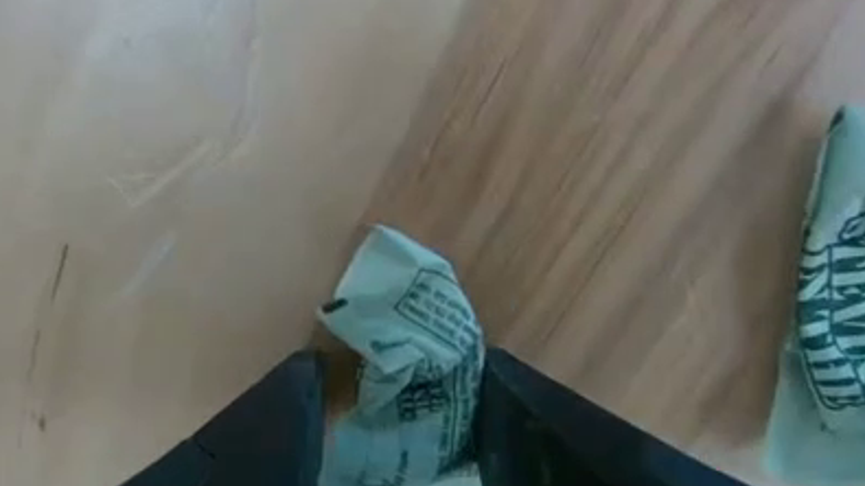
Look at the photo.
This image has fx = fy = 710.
Query: Move the jaws to point at the small pale green-and-white wrapper at (410,373): how far each way? Report lengths in metres. Answer in a sentence.
Result: That's 0.000m to the right and 0.007m up.
Query: How far back from the lens is the small pale green-and-white wrapper at (410,373)? Report lengths in metres. Tell me briefly.
Result: Somewhere near 0.098m.
